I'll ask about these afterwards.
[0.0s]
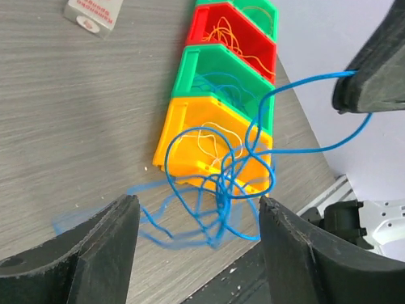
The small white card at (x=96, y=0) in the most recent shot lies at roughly 19 inches from the camera.
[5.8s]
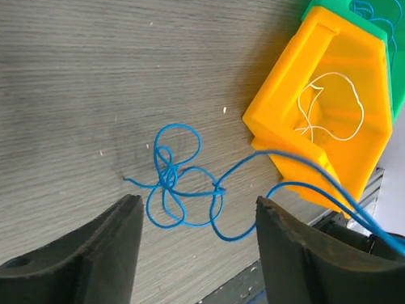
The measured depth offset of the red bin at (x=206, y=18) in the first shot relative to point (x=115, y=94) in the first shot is 5 inches.
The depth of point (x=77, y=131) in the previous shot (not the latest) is 16 inches.
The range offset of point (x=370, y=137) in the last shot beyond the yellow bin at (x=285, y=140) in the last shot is 5 inches.
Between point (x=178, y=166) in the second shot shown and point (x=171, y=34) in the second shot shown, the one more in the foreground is point (x=171, y=34) in the second shot shown.
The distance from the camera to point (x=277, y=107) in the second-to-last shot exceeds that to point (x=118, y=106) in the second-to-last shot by 11 inches.
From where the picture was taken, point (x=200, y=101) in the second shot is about 10 inches away.
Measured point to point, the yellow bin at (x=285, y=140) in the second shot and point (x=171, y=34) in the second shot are 4 inches apart.
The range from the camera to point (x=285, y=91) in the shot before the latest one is 31 inches.
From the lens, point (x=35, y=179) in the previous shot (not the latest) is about 14 inches away.
